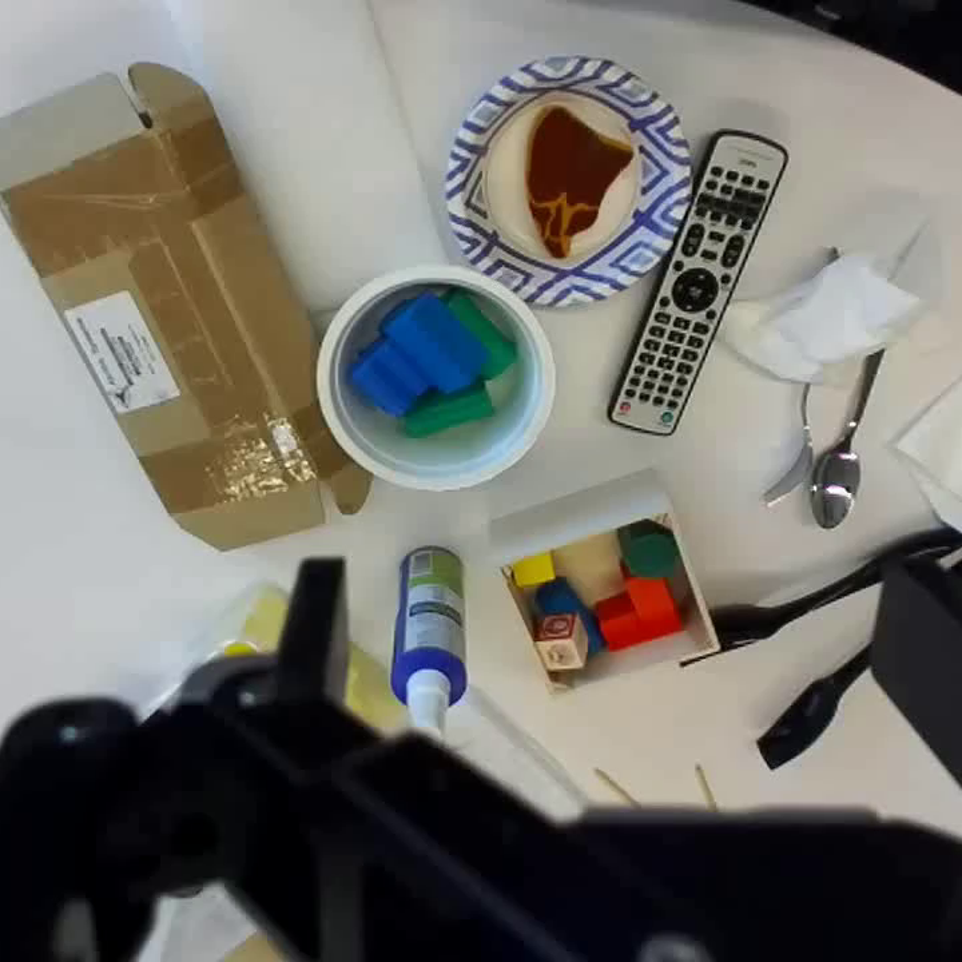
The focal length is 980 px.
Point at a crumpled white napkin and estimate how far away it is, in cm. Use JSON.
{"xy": [843, 314], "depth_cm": 63.5}
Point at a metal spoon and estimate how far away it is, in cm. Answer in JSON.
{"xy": [835, 491], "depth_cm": 71.5}
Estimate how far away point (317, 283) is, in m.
0.672
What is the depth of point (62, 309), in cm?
65.0
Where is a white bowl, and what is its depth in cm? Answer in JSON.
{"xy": [531, 414], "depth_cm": 65.7}
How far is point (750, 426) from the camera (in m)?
0.713
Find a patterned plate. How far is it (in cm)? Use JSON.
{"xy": [474, 201], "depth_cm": 62.7}
